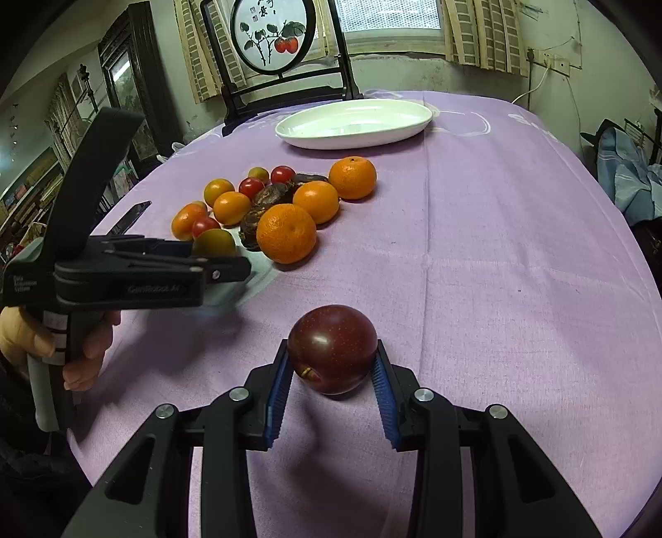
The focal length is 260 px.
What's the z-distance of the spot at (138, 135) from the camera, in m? 1.183 meters.
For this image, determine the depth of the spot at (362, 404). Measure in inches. Close to 4.6 inches.
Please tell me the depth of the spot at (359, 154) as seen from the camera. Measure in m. It's 0.303 meters away.
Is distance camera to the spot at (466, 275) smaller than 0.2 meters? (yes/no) Yes.
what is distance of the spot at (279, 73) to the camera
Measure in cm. About 46.2 centimeters.
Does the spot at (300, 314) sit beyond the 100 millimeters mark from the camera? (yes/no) Yes.
